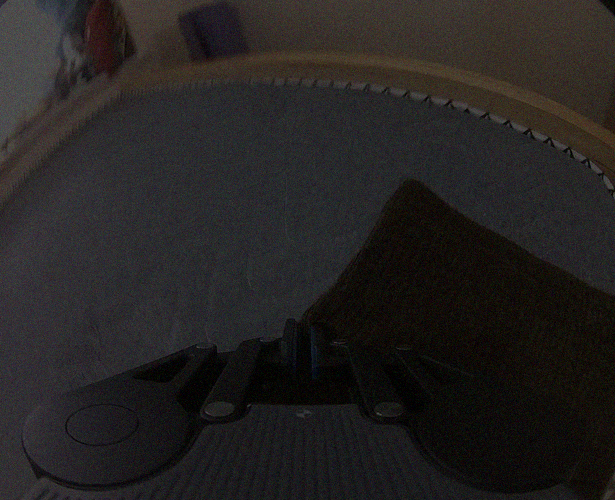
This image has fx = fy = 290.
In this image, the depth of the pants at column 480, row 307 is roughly 13.1 centimetres.
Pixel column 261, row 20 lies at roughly 73.9 centimetres from the camera.
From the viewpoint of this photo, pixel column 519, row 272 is 13.5 centimetres away.
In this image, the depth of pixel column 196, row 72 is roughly 59.2 centimetres.
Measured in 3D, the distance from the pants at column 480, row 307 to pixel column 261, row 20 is 109.2 centimetres.
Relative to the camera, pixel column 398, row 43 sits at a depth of 60.1 centimetres.
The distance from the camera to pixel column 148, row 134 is 44.5 centimetres.
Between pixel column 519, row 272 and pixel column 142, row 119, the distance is 72.5 centimetres.
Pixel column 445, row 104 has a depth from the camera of 31.3 centimetres.
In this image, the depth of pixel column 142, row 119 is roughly 52.8 centimetres.
